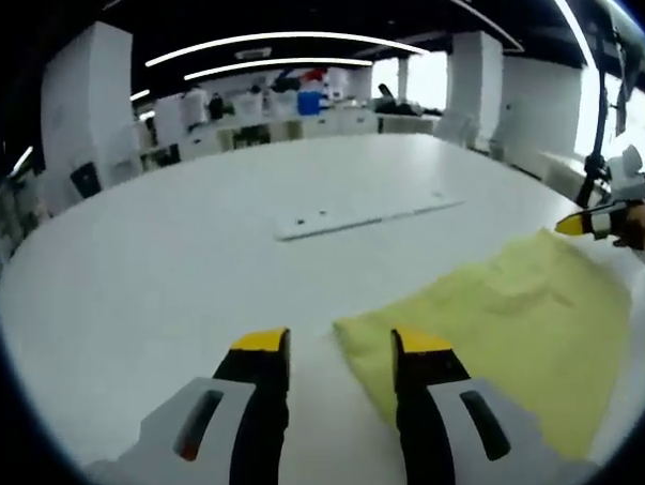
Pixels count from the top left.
Query: If I'm looking through this camera, how far away is the flat white strip at <363, 216>? Answer in a sentence.
Result: It's about 28.7 cm away.
Query: Looking at this photo, is pixel <363, 69> farther from the camera than pixel <503, 188>?
Result: yes
Query: Work out whether the yellow garment at <502, 326> or pixel <362, 417> is the more distant one. Answer in a sentence.
Result: The yellow garment at <502, 326> sits farther back.
Query: How much distance separates the camera from pixel <497, 328>? Tell me briefly.
Result: Depth: 13.1 cm.
Query: Is pixel <432, 322> farther from the camera than pixel <266, 55>?
Result: no
